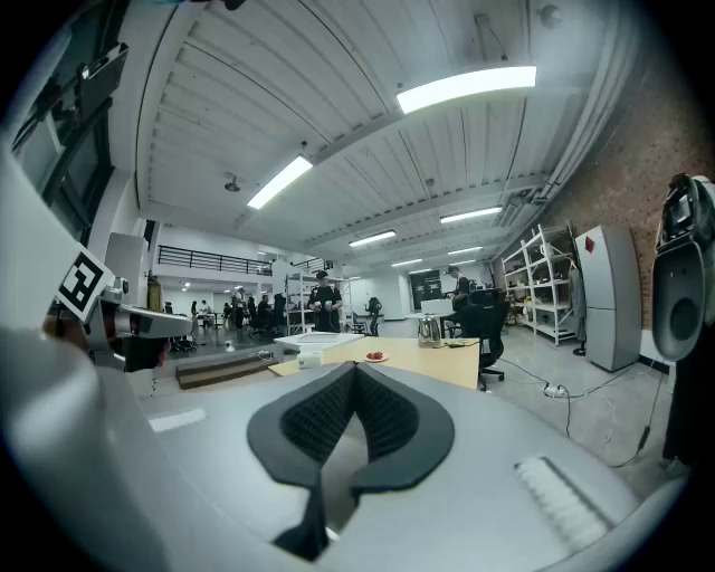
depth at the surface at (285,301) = 4188 millimeters
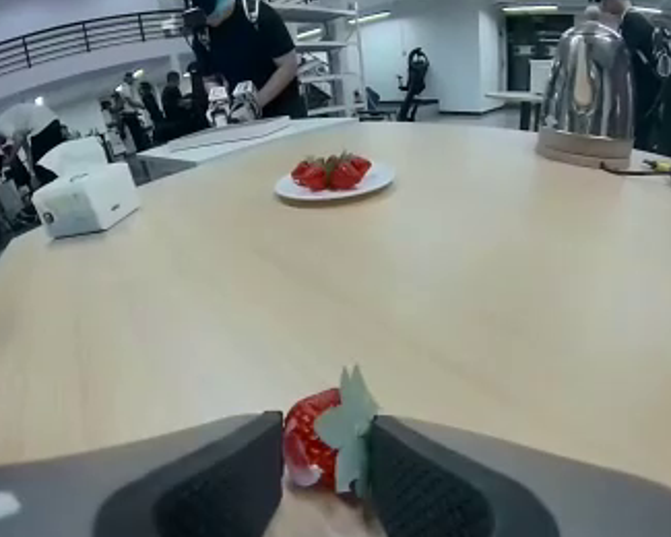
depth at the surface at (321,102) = 4006 millimeters
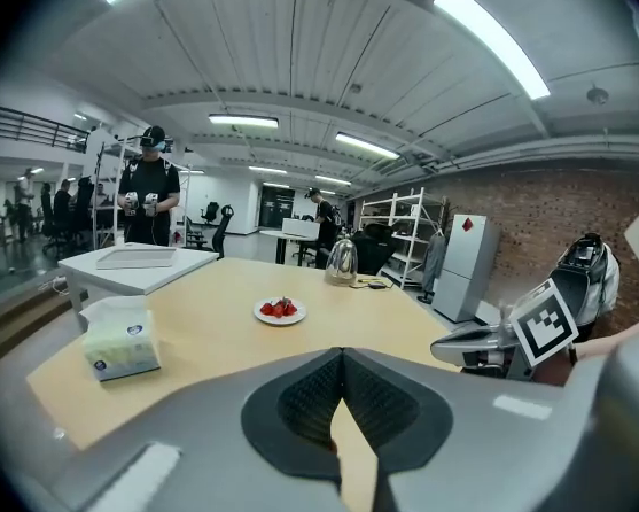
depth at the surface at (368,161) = 4131 millimeters
